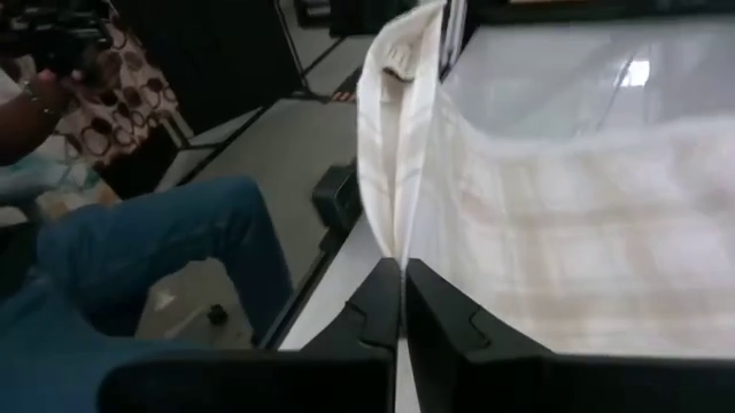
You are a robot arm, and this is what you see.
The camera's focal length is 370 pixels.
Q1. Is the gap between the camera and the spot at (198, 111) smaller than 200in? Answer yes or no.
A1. yes

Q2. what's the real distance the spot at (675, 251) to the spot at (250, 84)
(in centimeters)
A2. 236.6cm

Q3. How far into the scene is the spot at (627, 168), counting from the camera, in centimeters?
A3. 32.2cm

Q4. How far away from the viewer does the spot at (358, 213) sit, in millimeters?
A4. 358mm

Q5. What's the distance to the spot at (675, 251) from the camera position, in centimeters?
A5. 26.0cm

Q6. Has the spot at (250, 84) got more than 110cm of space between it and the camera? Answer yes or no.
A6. yes

